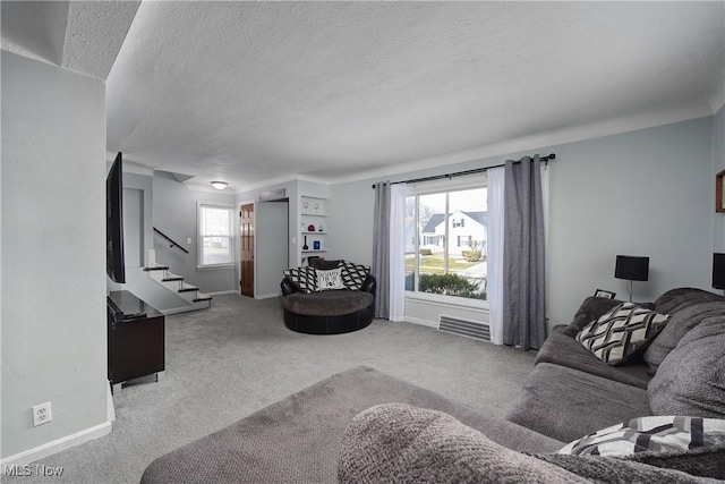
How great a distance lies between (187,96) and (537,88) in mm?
2824

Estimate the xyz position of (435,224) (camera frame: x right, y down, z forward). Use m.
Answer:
(1.12, -0.26, 4.63)

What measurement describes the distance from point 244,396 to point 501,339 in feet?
9.59

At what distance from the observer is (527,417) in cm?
137

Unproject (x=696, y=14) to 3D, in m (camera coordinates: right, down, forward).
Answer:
(1.75, -1.19, 1.58)

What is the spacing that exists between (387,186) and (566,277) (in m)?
2.71

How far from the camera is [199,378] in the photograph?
278cm

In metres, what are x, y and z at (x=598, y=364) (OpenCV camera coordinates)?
(1.52, 0.79, 1.94)

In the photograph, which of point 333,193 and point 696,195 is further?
point 333,193

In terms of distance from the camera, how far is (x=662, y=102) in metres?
2.58

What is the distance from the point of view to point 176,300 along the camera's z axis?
518 centimetres

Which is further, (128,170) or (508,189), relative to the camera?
(128,170)

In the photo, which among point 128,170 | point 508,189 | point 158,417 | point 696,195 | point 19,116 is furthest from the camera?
point 128,170

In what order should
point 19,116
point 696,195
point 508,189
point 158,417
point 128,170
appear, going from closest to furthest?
point 19,116 < point 158,417 < point 696,195 < point 508,189 < point 128,170

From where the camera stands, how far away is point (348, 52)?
6.21 feet

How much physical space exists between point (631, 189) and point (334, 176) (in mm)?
4176

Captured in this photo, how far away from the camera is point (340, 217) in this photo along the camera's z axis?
5.80 m

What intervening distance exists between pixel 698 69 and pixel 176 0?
10.9 ft

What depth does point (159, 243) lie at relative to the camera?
5.77 m

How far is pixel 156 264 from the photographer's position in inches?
210

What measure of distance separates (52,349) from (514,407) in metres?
2.61

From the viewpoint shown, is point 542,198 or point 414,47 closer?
point 414,47

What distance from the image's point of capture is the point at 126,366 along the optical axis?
8.32 feet
